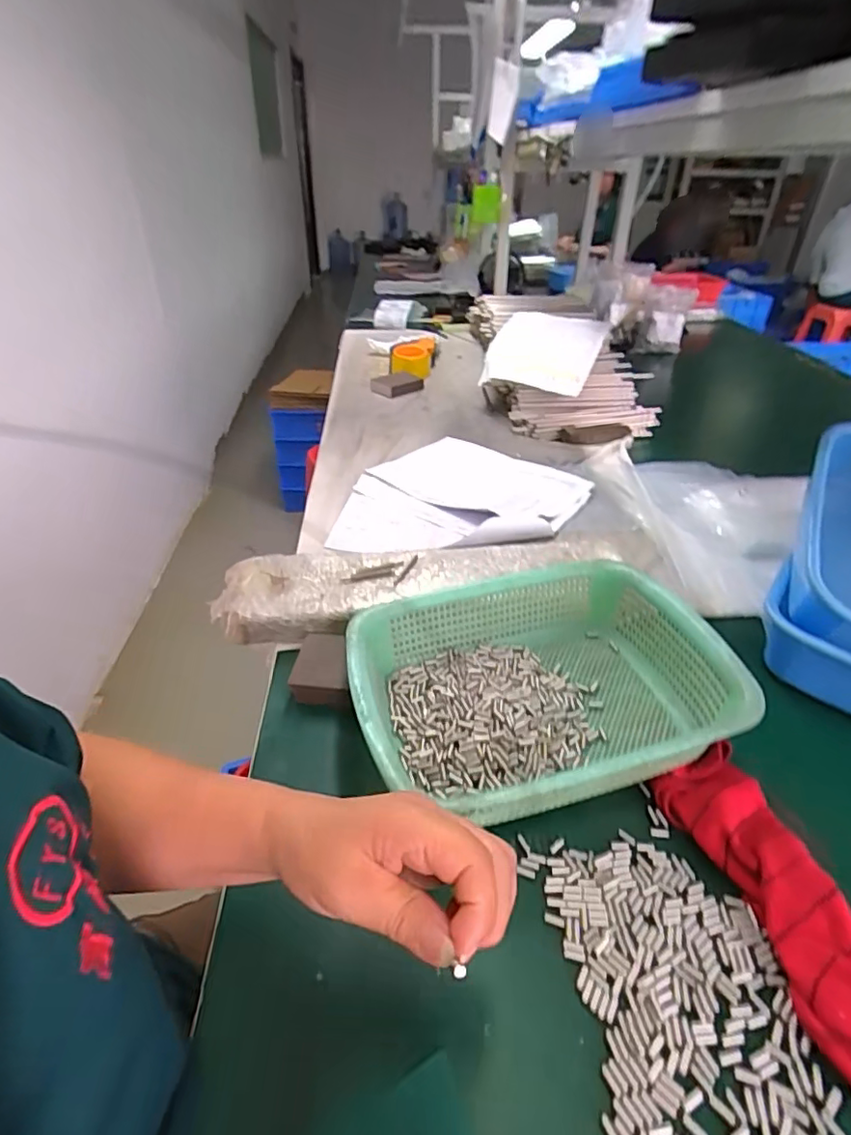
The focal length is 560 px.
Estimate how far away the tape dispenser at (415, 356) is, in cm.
130.5
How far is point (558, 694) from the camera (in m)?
0.439
